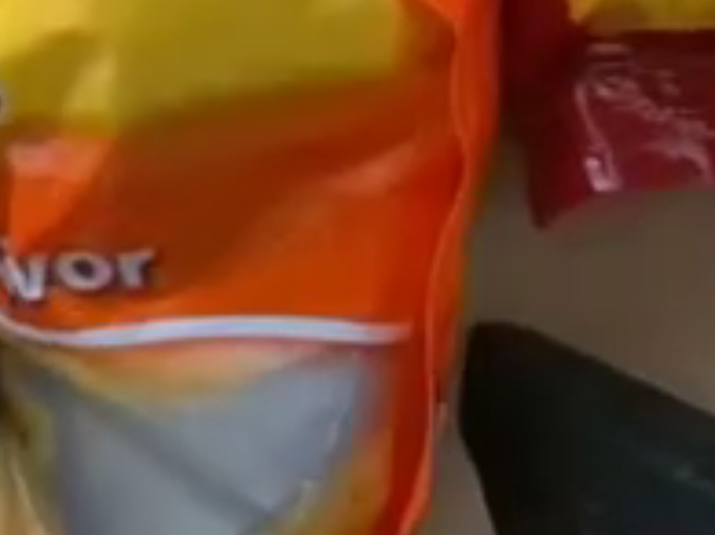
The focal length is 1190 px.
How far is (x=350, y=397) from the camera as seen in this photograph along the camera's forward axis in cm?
8.6

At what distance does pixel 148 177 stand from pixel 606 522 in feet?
0.13

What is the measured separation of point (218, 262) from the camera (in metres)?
0.08

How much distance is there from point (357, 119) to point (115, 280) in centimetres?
2.1

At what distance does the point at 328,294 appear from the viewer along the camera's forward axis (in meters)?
0.08

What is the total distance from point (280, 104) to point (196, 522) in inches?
1.33

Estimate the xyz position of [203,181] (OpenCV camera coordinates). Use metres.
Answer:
(-0.010, -0.006, 0.079)

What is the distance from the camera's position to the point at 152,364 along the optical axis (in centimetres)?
8.7

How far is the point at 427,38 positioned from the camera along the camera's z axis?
0.08 metres

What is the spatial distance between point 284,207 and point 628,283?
0.04 m

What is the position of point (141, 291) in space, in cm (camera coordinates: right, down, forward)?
(-1.6, 0.2, 8.5)

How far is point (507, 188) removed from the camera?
4.13 inches

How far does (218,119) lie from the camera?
0.252ft

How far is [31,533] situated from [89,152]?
3.7 cm

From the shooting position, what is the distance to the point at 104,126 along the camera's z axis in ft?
0.25

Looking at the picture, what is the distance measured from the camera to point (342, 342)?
3.32 inches

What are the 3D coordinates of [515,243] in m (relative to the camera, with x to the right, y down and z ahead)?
(0.013, -0.002, 0.106)
